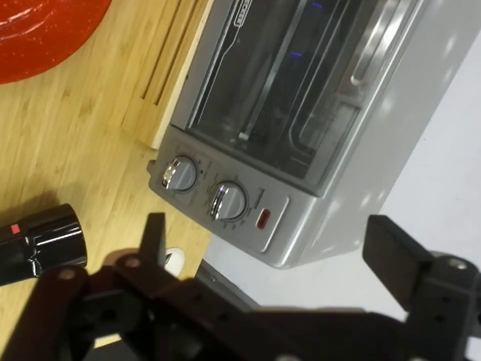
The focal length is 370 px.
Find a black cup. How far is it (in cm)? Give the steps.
Pixel: (12, 250)
Opposite edges: (5, 227), (19, 281)
Size in the image = sqrt((19 - 5)^2 + (281 - 227)^2) = 56 px
True size: about 5.9 cm
Depth = focal length * true size / size in the image = 370 * 5.9 / 56 = 39.0 cm
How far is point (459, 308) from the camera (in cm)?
8.8
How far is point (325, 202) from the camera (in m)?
0.34
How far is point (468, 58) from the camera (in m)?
0.63
